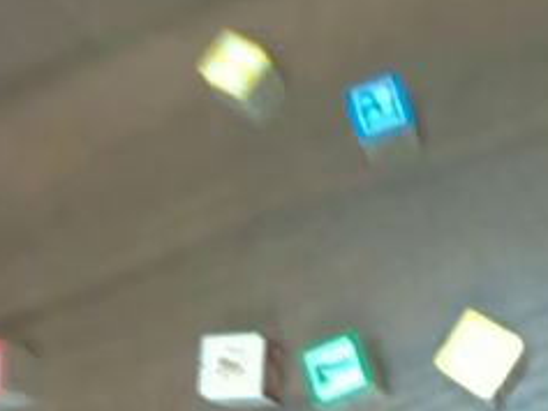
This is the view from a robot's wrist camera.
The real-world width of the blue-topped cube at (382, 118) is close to 32 mm.
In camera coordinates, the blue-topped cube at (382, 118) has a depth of 387 mm.
